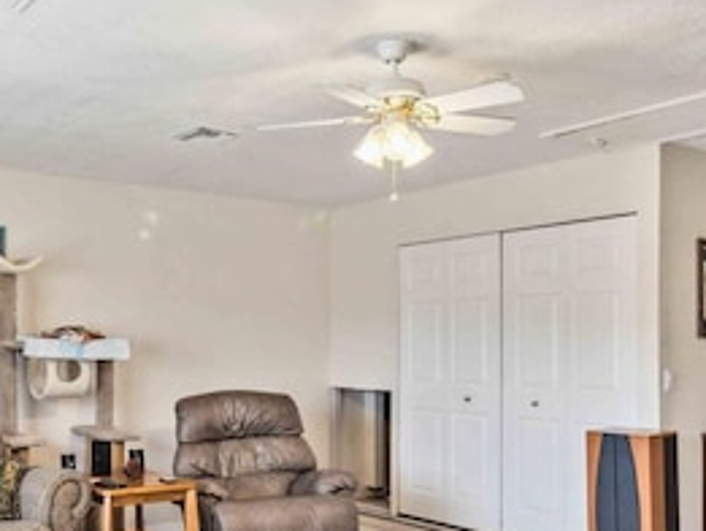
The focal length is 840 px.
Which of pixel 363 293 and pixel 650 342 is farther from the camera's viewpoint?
pixel 363 293

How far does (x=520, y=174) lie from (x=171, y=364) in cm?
259

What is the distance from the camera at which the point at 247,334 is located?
20.8 ft

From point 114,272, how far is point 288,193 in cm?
142

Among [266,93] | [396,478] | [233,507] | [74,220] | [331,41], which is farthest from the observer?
[396,478]

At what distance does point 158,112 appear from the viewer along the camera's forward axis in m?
4.04

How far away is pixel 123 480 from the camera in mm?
4484

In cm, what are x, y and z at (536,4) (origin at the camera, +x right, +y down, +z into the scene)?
(56, -82, 308)

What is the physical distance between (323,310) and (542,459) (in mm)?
2189

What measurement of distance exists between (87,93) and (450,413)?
3.45 meters

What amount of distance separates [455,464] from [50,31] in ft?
13.5

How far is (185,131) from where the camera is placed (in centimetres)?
441

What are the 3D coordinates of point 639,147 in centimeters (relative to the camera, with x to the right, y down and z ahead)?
(152, -61, 524)

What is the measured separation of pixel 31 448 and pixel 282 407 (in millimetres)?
1674

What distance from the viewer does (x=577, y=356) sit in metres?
5.39

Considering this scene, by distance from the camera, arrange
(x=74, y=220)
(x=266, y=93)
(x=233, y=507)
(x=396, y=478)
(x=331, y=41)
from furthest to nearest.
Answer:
1. (x=396, y=478)
2. (x=74, y=220)
3. (x=233, y=507)
4. (x=266, y=93)
5. (x=331, y=41)

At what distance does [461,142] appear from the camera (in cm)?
495

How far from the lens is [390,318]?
652cm

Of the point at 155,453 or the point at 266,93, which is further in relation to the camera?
the point at 155,453

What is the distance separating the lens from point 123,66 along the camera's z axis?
133 inches

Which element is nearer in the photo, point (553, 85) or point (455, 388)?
point (553, 85)

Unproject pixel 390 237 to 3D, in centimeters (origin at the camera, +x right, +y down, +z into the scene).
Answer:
(24, -19, 656)

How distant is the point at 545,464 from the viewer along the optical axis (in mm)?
5469
